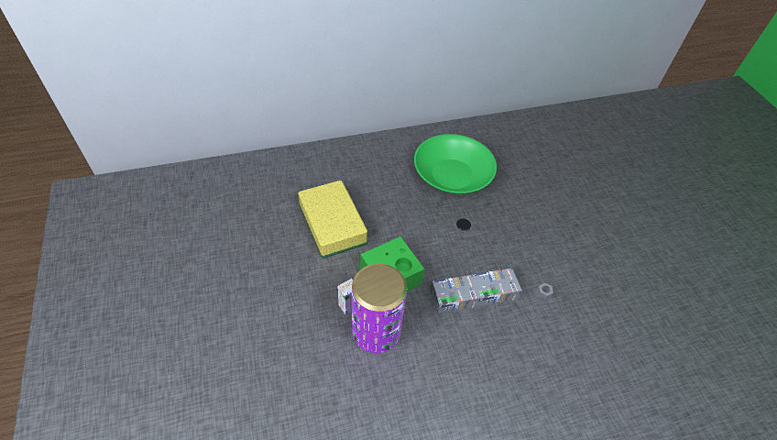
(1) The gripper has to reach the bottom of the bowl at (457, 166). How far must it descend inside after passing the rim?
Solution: 0.028 metres.
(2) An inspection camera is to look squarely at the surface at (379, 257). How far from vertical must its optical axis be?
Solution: 0 degrees.
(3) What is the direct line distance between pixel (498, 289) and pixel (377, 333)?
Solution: 0.198 metres.
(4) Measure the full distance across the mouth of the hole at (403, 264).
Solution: 0.024 metres.
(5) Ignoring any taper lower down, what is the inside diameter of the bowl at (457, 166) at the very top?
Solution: 0.134 metres.
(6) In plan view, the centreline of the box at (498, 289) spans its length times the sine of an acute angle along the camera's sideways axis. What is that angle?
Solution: 74 degrees.
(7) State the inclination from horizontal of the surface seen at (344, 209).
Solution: 0 degrees.
